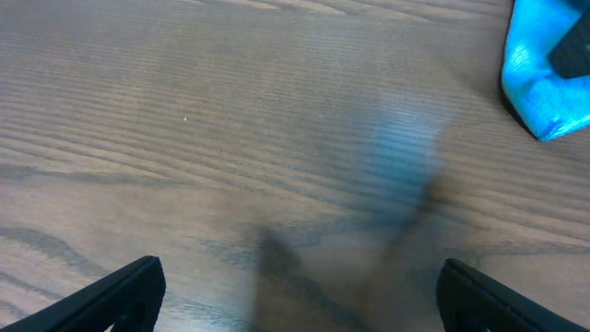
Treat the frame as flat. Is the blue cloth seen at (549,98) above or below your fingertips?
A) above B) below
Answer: A)
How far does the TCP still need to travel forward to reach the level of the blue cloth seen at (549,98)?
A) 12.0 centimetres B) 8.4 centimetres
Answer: A)
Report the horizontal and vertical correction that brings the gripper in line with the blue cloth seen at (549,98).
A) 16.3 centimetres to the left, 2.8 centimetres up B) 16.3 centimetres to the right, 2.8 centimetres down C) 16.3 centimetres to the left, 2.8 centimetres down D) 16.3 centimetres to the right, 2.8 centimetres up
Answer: D)
